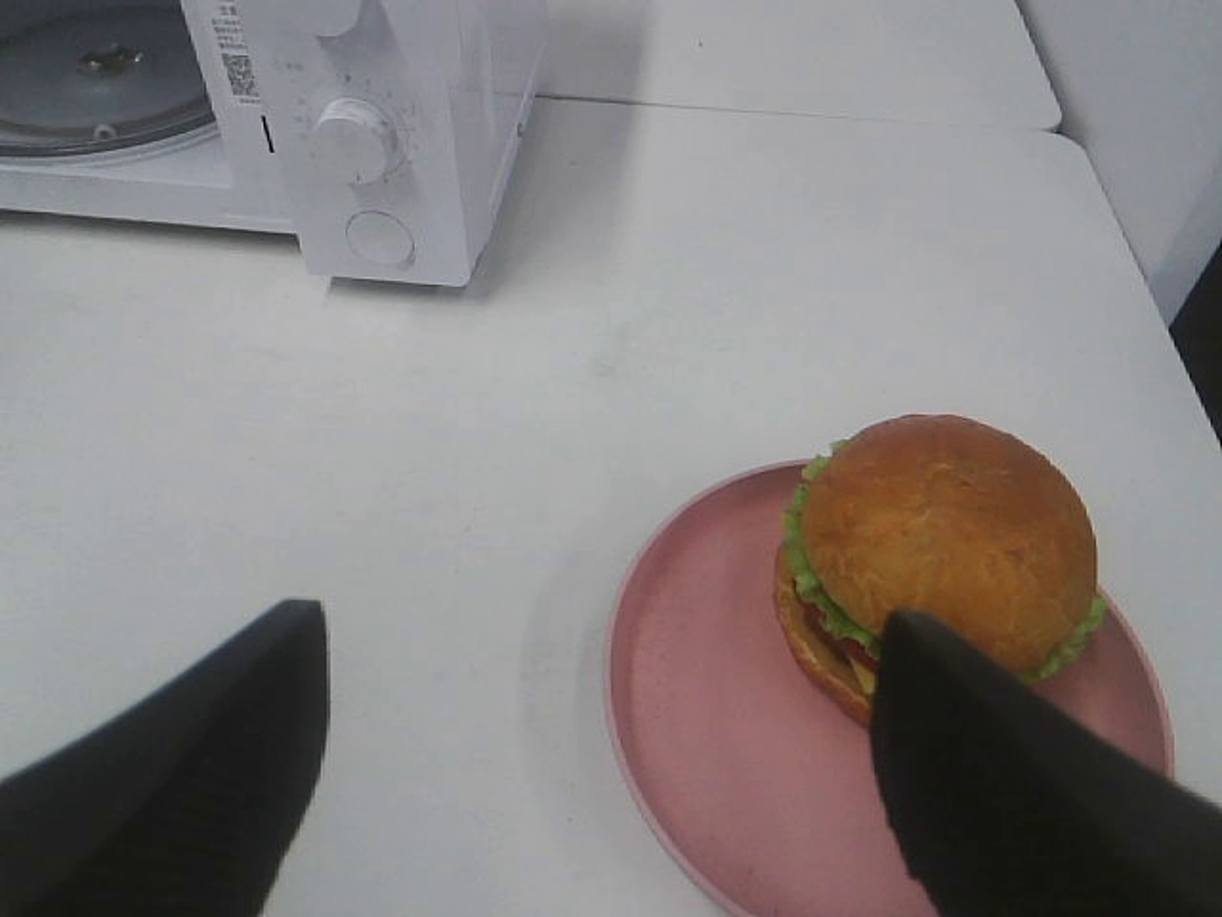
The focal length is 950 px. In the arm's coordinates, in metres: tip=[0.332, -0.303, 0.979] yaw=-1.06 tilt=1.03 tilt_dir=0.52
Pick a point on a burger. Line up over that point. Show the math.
Burger: pixel (940, 564)
Going straight down, the gripper lands: below the picture
Error right in the picture: about 0.110 m
Error up in the picture: about 0.107 m
Picture right, in the arm's axes = (cos(yaw), sin(yaw)) = (cos(-1.06), sin(-1.06)) = (0.489, -0.872)
Picture up, in the arm's axes = (-sin(yaw), cos(yaw)) = (0.872, 0.489)
Move = error right * picture right + error up * picture up = 0.110 * (0.489, -0.872) + 0.107 * (0.872, 0.489) = (0.147, -0.044) m
Goal = tip + move = (0.332, -0.303) + (0.147, -0.044) = (0.479, -0.347) m
Length of the move = sqrt(0.147^2 + (-0.044)^2) = 0.153 m
Lined up before moving (within 0.02 m)? 0.153 >= 0.02, so no
